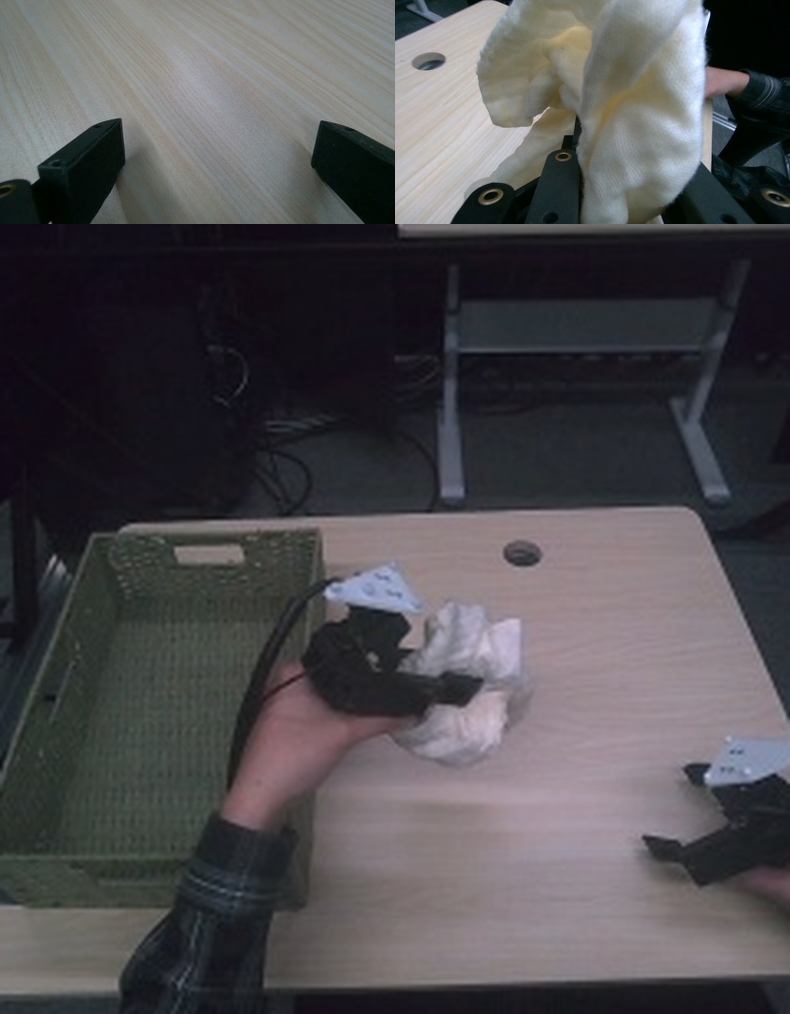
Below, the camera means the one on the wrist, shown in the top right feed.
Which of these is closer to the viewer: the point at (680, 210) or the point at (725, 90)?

the point at (680, 210)

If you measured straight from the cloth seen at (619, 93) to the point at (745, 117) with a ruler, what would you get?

18.6 inches

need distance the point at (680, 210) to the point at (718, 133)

60.1 inches

